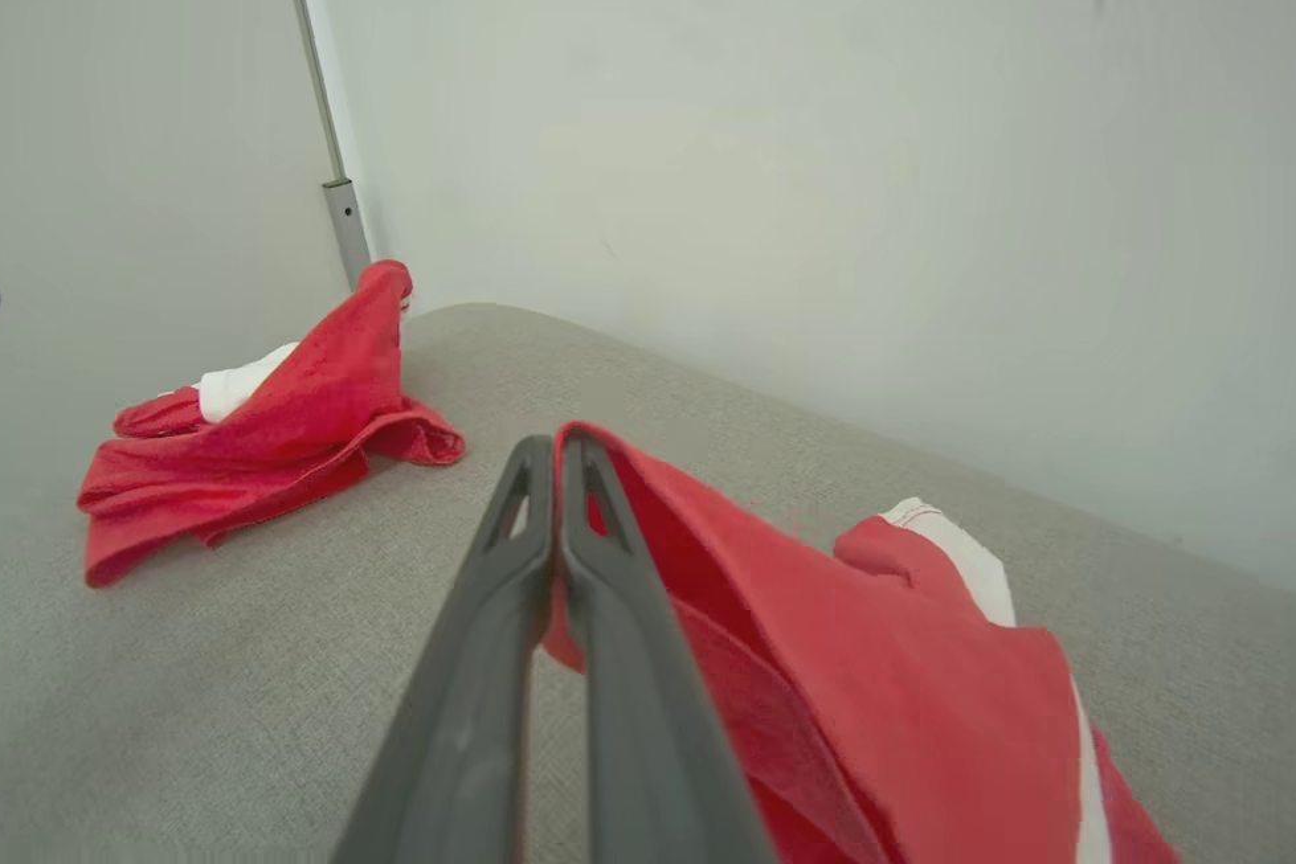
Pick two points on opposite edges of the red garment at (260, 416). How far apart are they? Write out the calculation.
Actual size ≈ 19.2 cm
Edge pixels: (85, 479), (400, 367)
Apparent size = sqrt((400 - 85)^2 + (479 - 367)^2) = 334 px
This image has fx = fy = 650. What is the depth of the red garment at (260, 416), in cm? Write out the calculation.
Distance = focal length * actual size / apparent size = 650 * 19.2 / 334 = 37.4 cm
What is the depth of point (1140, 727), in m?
0.225
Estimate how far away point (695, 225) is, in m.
0.607
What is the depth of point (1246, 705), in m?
0.231
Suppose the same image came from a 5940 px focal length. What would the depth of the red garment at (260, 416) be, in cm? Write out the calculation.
Distance = focal length * actual size / apparent size = 5940 * 19.2 / 334 = 341.5 cm
